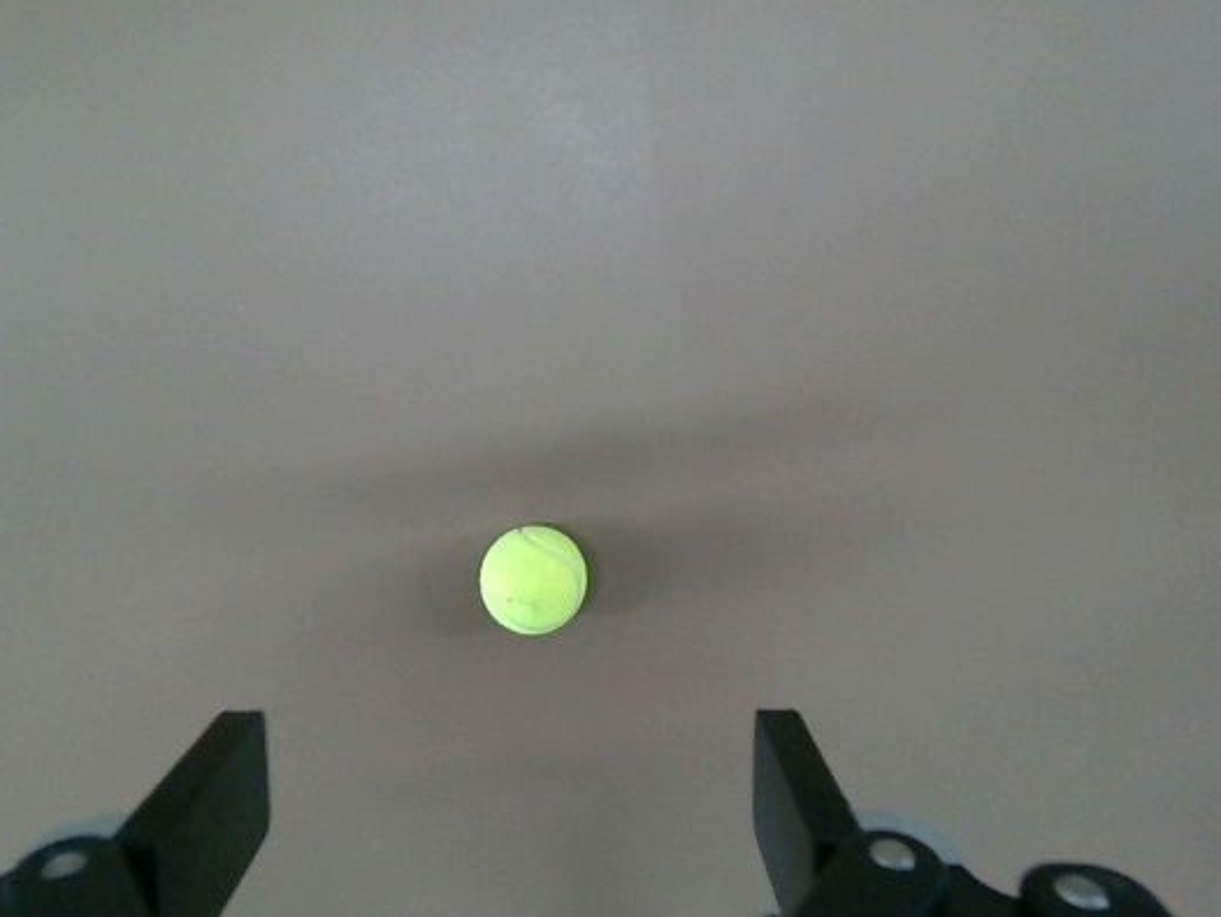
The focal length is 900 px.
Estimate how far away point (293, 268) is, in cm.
53.7
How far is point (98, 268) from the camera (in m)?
0.537
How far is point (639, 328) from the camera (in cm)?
54.4
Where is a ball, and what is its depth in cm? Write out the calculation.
Position in the image: (535, 581)
Edge pixels: (479, 580), (588, 580)
Apparent size = 588 − 479 = 109 px
Actual size ≈ 6.6 cm
Distance = focal length × actual size / apparent size = 900 × 6.6 / 109 = 54.5 cm
